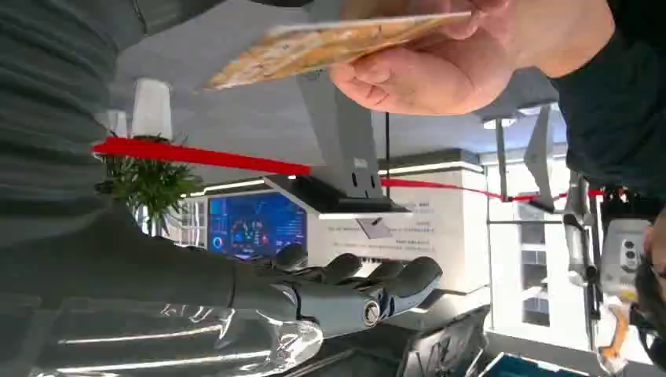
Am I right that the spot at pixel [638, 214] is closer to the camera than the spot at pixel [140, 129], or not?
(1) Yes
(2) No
1
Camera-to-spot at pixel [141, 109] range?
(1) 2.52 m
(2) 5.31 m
1
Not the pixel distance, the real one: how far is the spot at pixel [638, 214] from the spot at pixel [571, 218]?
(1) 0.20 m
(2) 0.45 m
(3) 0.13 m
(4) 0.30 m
4
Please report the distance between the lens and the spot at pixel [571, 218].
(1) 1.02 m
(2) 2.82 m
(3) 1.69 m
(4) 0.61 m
3
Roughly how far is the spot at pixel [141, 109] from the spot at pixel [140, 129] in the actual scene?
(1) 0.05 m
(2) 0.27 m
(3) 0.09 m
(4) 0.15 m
4
